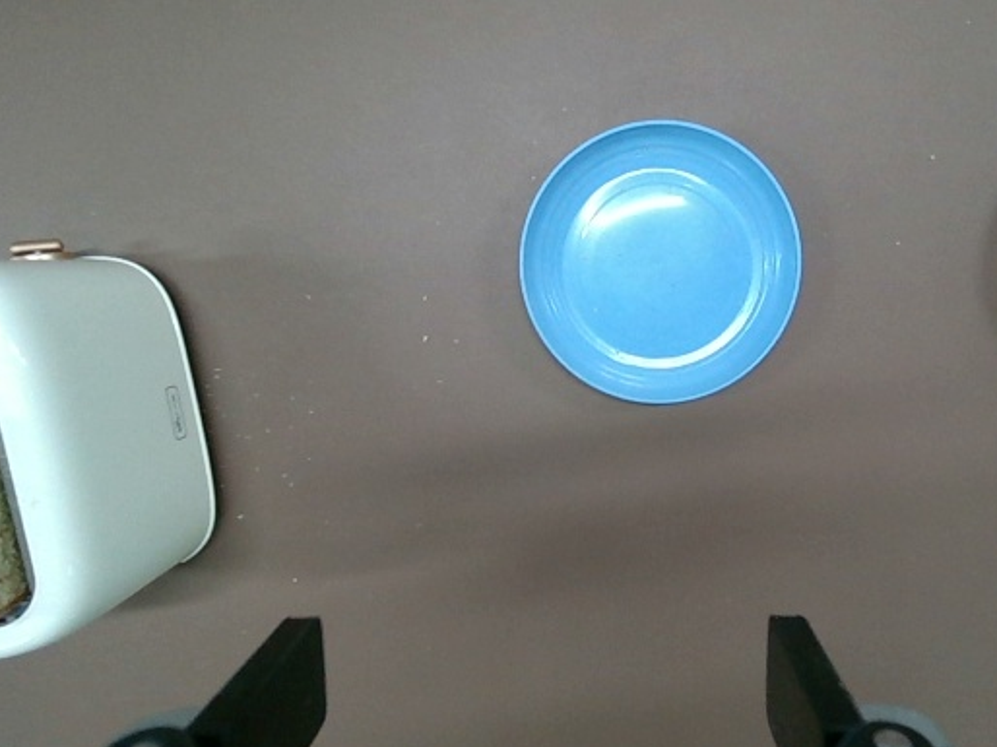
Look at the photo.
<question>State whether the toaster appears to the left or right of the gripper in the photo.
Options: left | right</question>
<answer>left</answer>
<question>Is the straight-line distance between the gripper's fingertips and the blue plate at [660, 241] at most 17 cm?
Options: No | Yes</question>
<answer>No</answer>
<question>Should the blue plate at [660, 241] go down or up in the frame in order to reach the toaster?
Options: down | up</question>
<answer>down</answer>
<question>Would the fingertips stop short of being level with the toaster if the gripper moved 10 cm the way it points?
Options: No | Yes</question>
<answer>Yes</answer>
